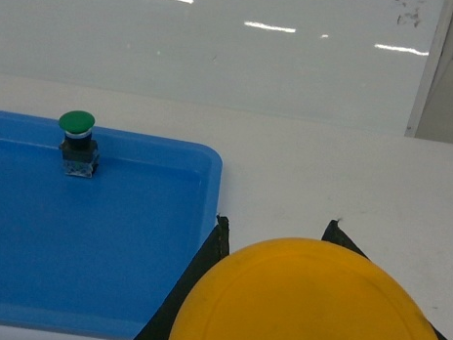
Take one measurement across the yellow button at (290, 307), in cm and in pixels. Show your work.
Real size ≈ 4.0 cm
Endpoints: (182, 307), (418, 307)
Size in pixels = 418 − 182 = 236 px
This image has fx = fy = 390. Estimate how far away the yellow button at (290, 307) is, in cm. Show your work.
Distance from the camera = focal length × real size / size in pixels = 390 × 4.0 / 236 = 6.6 cm
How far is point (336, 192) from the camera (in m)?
0.534
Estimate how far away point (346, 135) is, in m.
0.654
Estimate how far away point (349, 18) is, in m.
0.633
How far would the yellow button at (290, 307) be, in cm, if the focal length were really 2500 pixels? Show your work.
Distance from the camera = focal length × real size / size in pixels = 2500 × 4.0 / 236 = 42.4 cm
